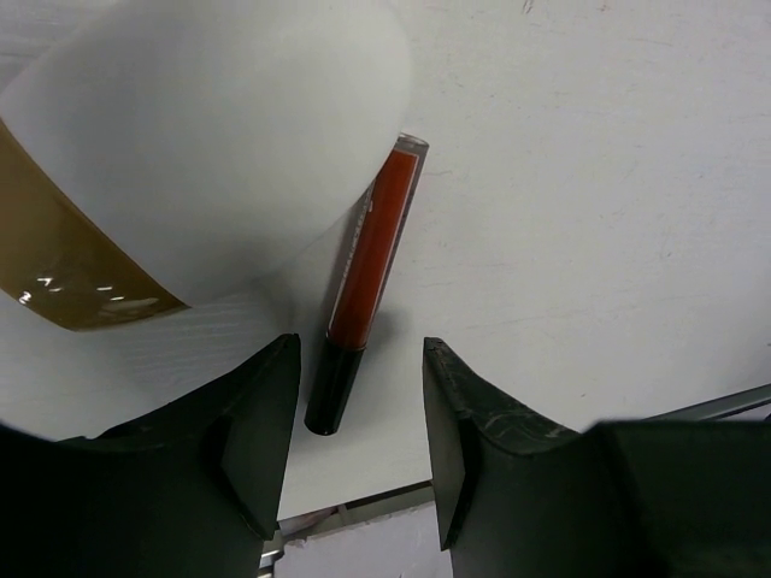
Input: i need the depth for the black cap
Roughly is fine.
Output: roughly 6 inches
